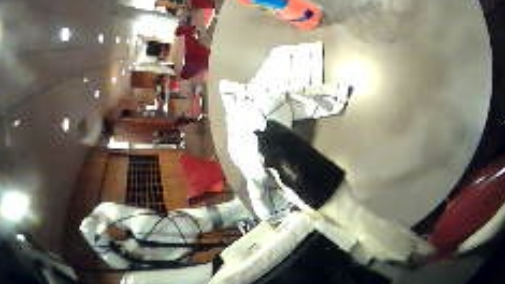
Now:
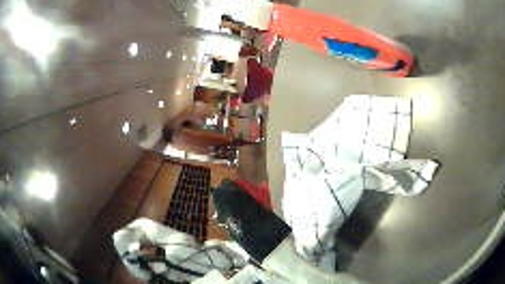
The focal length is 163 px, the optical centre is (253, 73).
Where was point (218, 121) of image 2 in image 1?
[158, 106]
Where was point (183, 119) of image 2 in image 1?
[122, 108]
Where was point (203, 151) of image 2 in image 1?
[147, 139]
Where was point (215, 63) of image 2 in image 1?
[151, 45]
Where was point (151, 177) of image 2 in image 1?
[101, 174]
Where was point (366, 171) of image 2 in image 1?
[290, 97]
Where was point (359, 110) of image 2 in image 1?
[283, 56]
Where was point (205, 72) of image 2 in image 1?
[140, 55]
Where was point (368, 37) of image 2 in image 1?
out of view
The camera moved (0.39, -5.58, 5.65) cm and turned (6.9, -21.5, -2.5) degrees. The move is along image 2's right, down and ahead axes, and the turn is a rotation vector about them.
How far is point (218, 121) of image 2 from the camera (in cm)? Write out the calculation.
In image 1: (158, 106)
Lens distortion: too large to triangulate
Estimated depth ≈ 604.2 cm
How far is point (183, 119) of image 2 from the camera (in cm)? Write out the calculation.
In image 1: (122, 108)
Lens distortion: too large to triangulate
Estimated depth ≈ 615.0 cm
